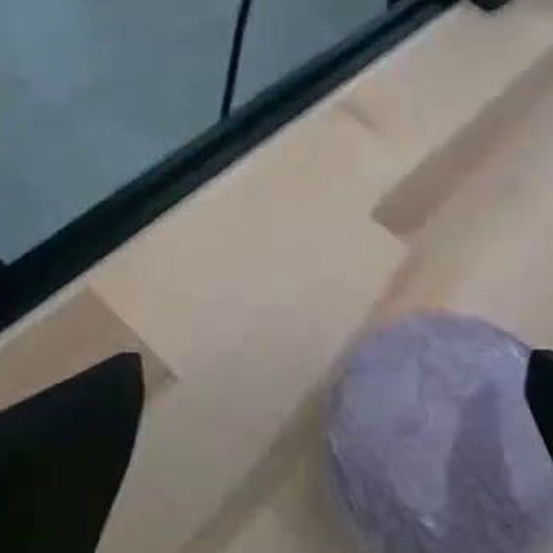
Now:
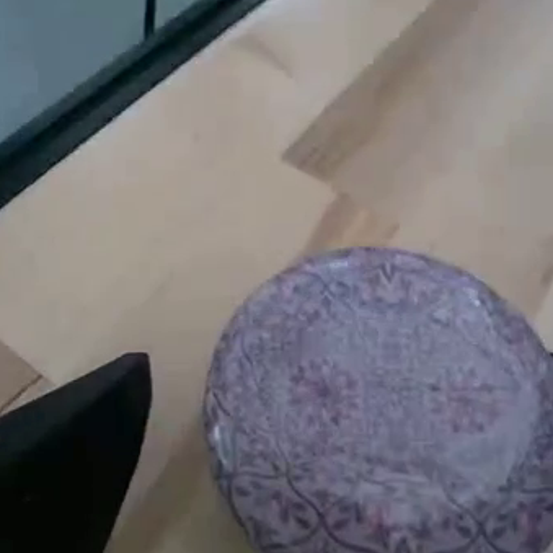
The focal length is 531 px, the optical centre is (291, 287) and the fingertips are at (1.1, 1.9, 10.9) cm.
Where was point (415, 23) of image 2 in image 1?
[494, 101]
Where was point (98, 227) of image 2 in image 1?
[213, 261]
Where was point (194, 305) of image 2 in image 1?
[295, 332]
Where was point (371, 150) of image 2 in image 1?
[443, 215]
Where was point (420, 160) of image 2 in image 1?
[484, 228]
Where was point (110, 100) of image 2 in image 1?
[215, 156]
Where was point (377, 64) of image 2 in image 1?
[457, 137]
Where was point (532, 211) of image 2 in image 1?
out of view
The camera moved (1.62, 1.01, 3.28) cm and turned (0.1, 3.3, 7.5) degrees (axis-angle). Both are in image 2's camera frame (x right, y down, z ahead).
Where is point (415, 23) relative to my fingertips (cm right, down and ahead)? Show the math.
Same point in image 1: (494, 101)
Lens distortion: small
Without the rotation = (494, 101) rotated by (-0.1, -3.3, -7.5) degrees = (434, 83)
Disparity in y = 83 - 23 = 60 px
Pixels from centre = 83 - 287 = -204 px
Depth = (focal length × move down - pixels from centre × move ahead) / disparity = (531 × 1.01 - (-204) × 3.28) / 60 = (536.31 - (-669.12)) / 60 = 1205.43 / 60 = 20.1 cm
Right of the camera = (x - centre x) × depth / focal length = (415 - 291) × 20.1 / 531 = 4.7 cm
Down from the camera = (y - centre y) × depth / focal length = (23 - 287) × 20.1 / 531 = -10.0 cm
From the fingertips = (right, down, depth) - fingertips = (4.7, -10.0, 20.1) - (1.1, 1.9, 10.9) = (3.6, -11.9, 9.2) cm
Would the fingertips close on that exact spot? no
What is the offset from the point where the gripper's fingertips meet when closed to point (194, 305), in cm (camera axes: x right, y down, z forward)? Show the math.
Same point in image 1: (295, 332)
Lens distortion: small
Without the rotation = (295, 332) rotated by (-0.1, -3.3, -7.5) degrees = (270, 334)
Disparity in x = 270 - 194 = 76 px
Pixels from centre = 270 - 291 = -21 px
Depth = (focal length × move right - pixels from centre × move ahead) / disparity = (531 × 1.62 - (-21) × 3.28) / 76 = (860.22 - (-68.88)) / 76 = 929.1 / 76 = 12.2 cm
Right of the camera = (x - centre x) × depth / focal length = (194 - 291) × 12.2 / 531 = -2.2 cm
Down from the camera = (y - centre y) × depth / focal length = (305 - 287) × 12.2 / 531 = 0.4 cm
From the fingertips = (right, down, depth) - fingertips = (-2.2, 0.4, 12.2) - (1.1, 1.9, 10.9) = (-3.3, -1.5, 1.3) cm
Would the fingertips close on that exact spot? no
